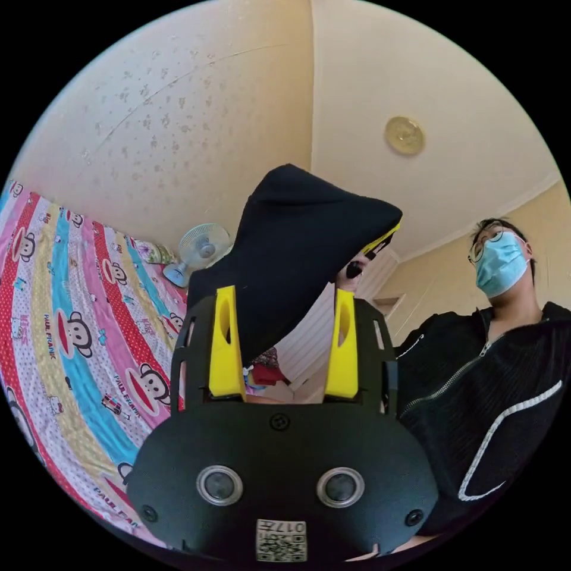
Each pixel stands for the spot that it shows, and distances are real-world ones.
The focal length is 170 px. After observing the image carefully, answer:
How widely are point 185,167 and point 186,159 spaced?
7.2cm

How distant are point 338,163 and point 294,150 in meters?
0.65

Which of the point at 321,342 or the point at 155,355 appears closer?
the point at 155,355

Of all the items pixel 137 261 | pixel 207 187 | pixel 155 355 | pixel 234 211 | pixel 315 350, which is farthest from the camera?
pixel 315 350

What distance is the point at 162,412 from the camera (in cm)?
45.8

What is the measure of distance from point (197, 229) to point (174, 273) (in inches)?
17.93

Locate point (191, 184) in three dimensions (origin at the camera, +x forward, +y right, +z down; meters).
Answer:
(1.201, -0.866, -0.974)

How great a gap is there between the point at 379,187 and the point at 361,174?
294 millimetres

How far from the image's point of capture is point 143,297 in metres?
0.85

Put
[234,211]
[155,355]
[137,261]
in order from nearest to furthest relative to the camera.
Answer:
[155,355] → [137,261] → [234,211]

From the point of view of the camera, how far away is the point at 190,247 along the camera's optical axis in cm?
130.1

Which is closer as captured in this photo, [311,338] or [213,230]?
[213,230]

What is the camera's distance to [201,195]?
1391 millimetres

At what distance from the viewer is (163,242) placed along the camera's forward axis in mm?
1414

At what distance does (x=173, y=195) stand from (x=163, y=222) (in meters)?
0.27

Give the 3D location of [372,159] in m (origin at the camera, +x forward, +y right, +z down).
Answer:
(1.473, 1.011, -1.554)

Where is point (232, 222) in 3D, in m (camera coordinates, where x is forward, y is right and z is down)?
(2.072, -0.719, -0.910)

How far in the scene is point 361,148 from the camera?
1422 mm

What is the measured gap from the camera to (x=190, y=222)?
1537 millimetres

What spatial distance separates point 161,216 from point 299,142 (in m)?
1.82

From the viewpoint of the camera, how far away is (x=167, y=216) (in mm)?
1252

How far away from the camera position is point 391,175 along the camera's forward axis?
4.857ft
